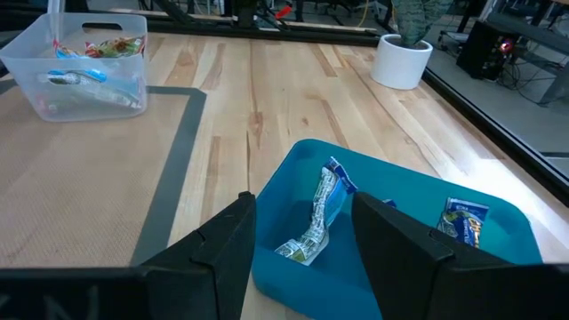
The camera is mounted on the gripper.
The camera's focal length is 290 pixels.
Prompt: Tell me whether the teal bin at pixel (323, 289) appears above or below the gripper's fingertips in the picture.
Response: below

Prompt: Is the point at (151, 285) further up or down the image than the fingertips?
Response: down

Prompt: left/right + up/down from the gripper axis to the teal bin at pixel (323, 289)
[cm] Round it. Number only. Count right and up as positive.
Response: [1, -8]

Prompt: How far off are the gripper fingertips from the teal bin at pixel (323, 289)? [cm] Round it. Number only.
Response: 9

